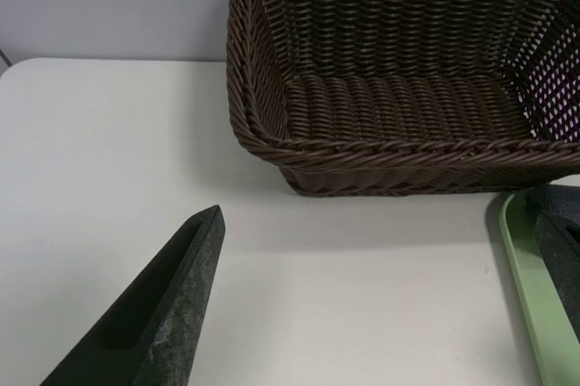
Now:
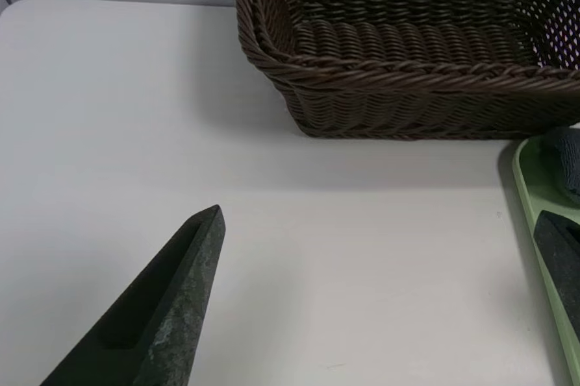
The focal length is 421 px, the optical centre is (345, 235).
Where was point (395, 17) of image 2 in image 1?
[384, 70]
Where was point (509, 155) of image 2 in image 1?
[496, 209]
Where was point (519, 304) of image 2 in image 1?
[507, 363]
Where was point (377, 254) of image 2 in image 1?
[368, 316]
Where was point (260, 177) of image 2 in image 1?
[253, 239]
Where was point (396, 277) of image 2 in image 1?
[387, 339]
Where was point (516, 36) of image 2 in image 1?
[503, 85]
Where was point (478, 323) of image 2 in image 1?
[467, 384]
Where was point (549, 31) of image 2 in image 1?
[533, 82]
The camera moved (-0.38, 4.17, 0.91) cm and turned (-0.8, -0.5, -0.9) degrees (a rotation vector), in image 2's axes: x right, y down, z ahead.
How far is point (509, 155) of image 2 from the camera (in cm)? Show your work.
Same point in image 1: (496, 209)
Lens distortion: small
Corrected for the turn = (496, 209) rotated by (0.8, 0.5, 0.9) degrees = (501, 205)
Disparity in y = 205 - 155 = 50 px
Pixels from centre = 205 - 235 = -30 px
Depth = (focal length * move down - pixels from centre * move ahead) / disparity = (421 * 4.17 - (-30) * 0.91) / 50 = (1755.57 - (-27.3)) / 50 = 1782.87 / 50 = 35.7 cm
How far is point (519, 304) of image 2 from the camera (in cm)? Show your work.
Same point in image 1: (507, 363)
Lens distortion: small
Corrected for the turn = (507, 363) rotated by (0.8, 0.5, 0.9) degrees = (509, 360)
Disparity in y = 360 - 304 = 56 px
Pixels from centre = 360 - 235 = 125 px
Depth = (focal length * move down - pixels from centre * move ahead) / disparity = (421 * 4.17 - 125 * 0.91) / 56 = (1755.57 - 113.75) / 56 = 1641.82 / 56 = 29.3 cm
